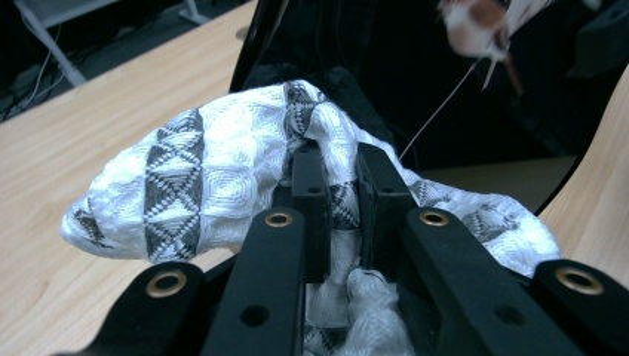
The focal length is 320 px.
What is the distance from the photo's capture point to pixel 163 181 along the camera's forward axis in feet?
0.297

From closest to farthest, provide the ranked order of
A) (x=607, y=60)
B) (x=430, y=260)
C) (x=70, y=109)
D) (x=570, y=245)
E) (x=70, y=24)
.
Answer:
(x=430, y=260), (x=607, y=60), (x=570, y=245), (x=70, y=109), (x=70, y=24)

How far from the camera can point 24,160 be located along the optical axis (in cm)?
32.1

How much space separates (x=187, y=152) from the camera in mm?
94

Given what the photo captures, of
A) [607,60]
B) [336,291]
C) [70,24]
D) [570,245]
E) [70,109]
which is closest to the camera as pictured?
[336,291]

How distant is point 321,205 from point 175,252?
0.045 m

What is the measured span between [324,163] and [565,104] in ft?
0.407

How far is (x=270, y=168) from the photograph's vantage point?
0.100 metres

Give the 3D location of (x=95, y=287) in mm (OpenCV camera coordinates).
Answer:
(-157, 78, 229)

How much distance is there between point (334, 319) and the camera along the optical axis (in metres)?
0.086

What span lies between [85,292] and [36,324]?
0.104 ft

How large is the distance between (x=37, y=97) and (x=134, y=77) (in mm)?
1635

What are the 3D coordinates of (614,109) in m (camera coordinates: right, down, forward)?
(0.284, -0.066, 0.302)

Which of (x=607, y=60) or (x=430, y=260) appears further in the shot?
(x=607, y=60)

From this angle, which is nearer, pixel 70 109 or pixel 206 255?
pixel 206 255

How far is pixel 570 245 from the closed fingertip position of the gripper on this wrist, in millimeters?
214

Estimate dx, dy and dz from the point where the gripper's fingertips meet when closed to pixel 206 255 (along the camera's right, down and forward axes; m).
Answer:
(-0.084, 0.062, 0.130)

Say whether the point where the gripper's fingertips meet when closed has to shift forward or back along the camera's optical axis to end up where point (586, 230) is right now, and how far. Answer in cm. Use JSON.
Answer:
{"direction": "forward", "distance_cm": 12.0}

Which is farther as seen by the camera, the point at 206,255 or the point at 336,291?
the point at 206,255

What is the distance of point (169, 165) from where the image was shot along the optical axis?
92 mm

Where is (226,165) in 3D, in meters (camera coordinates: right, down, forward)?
(-0.026, -0.004, 0.095)

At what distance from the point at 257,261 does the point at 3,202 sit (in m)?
0.351

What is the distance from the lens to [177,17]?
2042 millimetres

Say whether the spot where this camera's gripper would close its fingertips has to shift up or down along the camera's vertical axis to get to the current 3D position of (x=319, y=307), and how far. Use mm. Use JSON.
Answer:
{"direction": "down", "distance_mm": 40}

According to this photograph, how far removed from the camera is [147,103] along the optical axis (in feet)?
1.207

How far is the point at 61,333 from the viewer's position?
21.1 cm

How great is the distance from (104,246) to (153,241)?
0.055 feet
